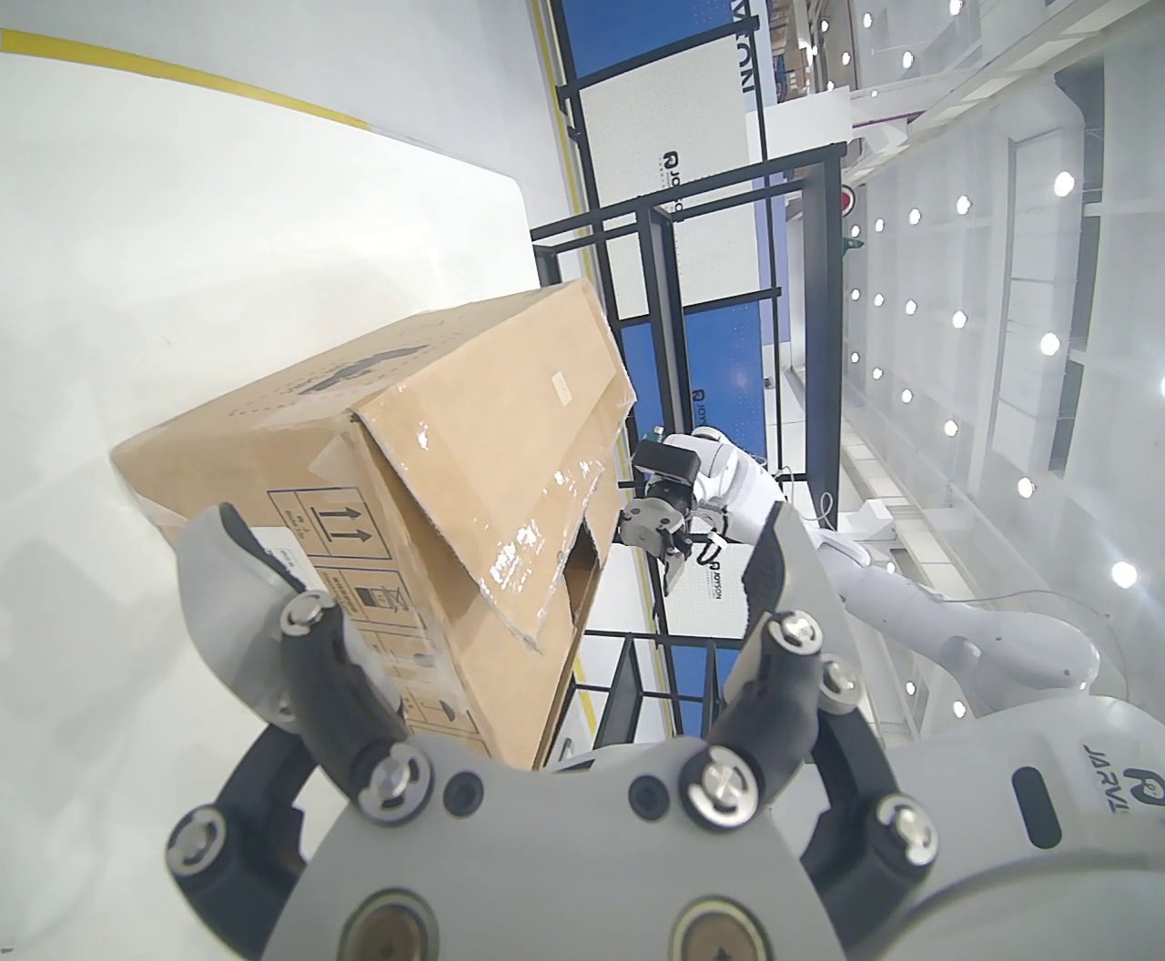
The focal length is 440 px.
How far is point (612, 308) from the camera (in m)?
3.022
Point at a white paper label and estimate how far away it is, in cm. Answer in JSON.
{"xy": [277, 539], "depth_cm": 17.3}
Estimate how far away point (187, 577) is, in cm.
8.3
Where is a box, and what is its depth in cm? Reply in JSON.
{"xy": [430, 471], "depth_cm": 14.5}
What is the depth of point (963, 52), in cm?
301.5
